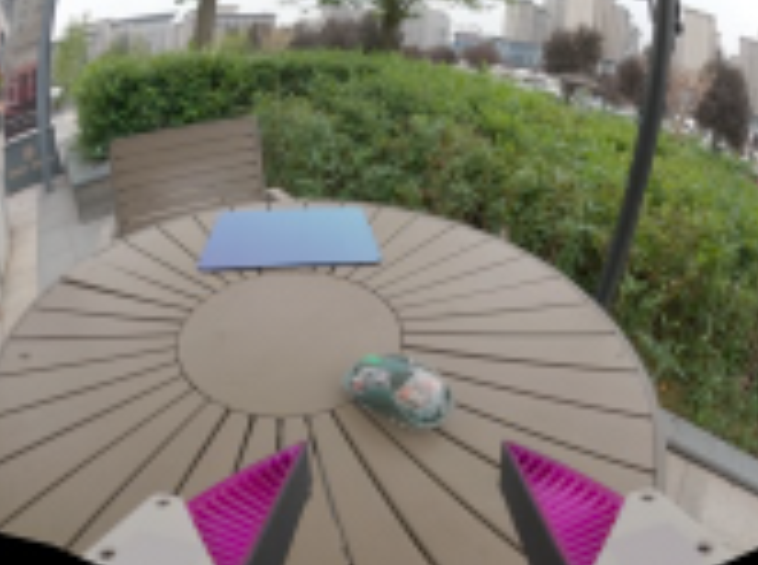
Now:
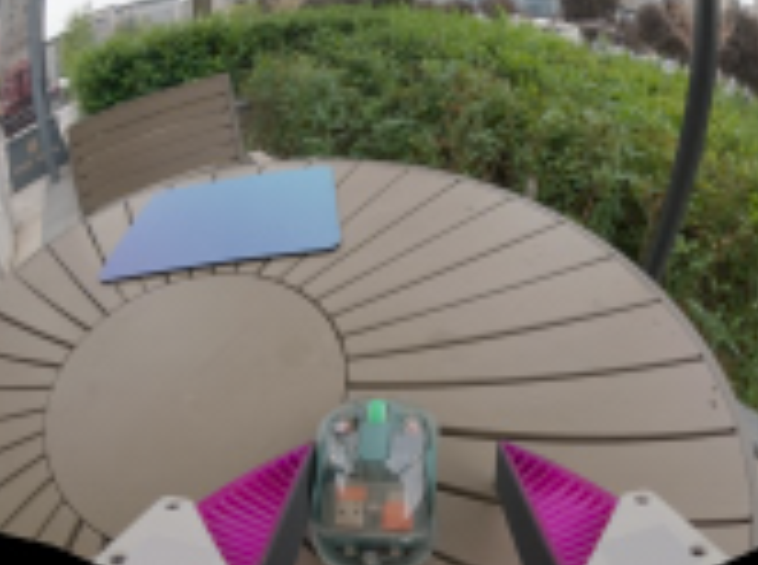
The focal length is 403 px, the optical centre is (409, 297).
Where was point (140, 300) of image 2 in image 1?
[240, 284]
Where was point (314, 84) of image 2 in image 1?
[310, 129]
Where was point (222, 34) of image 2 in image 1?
[226, 69]
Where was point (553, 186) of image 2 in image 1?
[521, 235]
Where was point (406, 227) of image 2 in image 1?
[423, 253]
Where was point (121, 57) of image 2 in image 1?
[129, 78]
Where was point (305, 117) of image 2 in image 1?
[300, 159]
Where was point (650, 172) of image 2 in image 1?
[607, 224]
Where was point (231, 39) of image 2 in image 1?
[233, 74]
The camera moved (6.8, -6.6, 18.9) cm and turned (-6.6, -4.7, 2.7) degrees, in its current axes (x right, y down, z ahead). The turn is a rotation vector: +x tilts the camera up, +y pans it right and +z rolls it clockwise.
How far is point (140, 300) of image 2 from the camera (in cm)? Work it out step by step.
Match in image 1: (240, 284)
Lens distortion: too large to triangulate
Depth ≈ 30.4 cm
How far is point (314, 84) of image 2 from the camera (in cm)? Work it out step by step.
Match in image 1: (310, 129)
Lens distortion: too large to triangulate
Depth ≈ 219.3 cm
